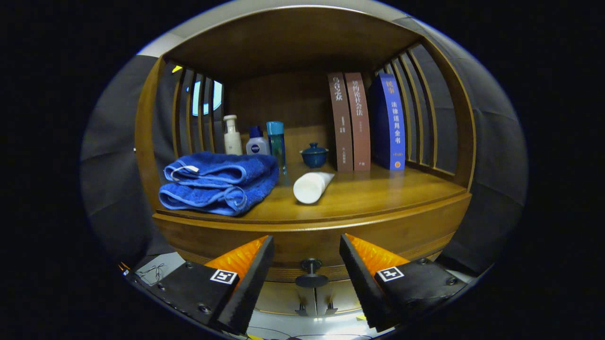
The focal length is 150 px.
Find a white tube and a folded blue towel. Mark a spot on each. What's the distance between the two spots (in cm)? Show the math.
White tube: pixel (312, 187), depth: about 18.2 cm
Folded blue towel: pixel (220, 182), depth: about 17.6 cm
Gap across the image: about 11.6 cm
Depth gap = 18.2 - 17.6 = 0.6 cm
Straight-line distance = sqrt(gap across the image^2 + depth gap^2) = sqrt(11.6^2 + 0.6^2) = 11.6 cm
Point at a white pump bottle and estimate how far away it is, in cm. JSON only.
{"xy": [231, 135], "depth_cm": 34.2}
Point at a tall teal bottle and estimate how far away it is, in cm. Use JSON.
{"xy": [276, 144], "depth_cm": 34.5}
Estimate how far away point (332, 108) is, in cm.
29.5
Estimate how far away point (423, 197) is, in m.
0.16
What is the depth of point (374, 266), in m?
0.08
